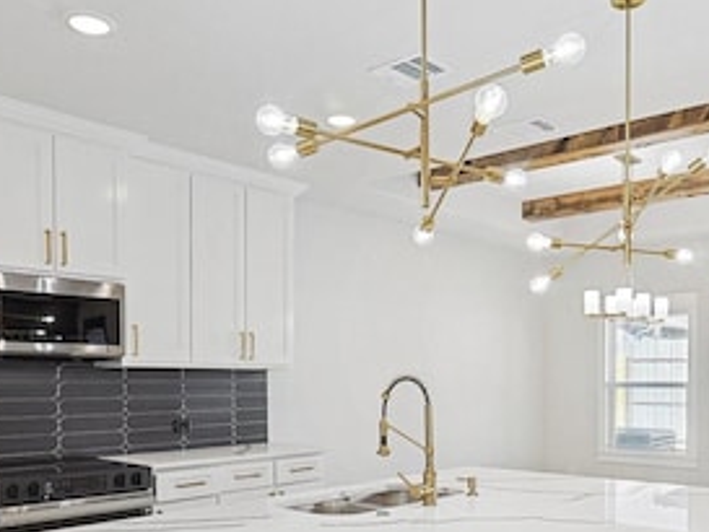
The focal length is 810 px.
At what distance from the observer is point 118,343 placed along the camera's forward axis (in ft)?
13.5

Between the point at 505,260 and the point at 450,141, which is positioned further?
the point at 505,260

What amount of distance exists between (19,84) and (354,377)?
121 inches

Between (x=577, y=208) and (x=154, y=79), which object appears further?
(x=577, y=208)

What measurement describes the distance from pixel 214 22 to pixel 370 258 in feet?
10.6

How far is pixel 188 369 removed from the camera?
15.9ft

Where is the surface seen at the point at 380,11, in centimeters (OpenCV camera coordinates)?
(10, -85, 291)

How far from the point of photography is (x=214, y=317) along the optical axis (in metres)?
4.61

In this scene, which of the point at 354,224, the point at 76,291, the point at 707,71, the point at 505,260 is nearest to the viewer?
the point at 707,71

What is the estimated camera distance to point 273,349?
16.1 ft

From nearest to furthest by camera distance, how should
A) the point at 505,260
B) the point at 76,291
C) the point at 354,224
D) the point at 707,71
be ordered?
the point at 707,71 → the point at 76,291 → the point at 354,224 → the point at 505,260

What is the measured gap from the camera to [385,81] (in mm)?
3517

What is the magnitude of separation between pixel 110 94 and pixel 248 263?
136cm

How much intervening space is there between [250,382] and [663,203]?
3.57 metres

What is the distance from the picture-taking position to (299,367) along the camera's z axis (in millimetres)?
5494

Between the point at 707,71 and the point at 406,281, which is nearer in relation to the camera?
the point at 707,71

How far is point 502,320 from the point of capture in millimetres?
7347

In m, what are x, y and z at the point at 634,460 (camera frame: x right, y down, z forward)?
(2.53, 1.75, 6.92)

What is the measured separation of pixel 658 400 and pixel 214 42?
532cm

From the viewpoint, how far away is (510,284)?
750cm

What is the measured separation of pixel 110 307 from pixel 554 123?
2.40m

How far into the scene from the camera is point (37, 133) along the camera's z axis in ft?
13.0

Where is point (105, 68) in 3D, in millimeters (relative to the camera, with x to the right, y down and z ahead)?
(-983, -765, 3467)
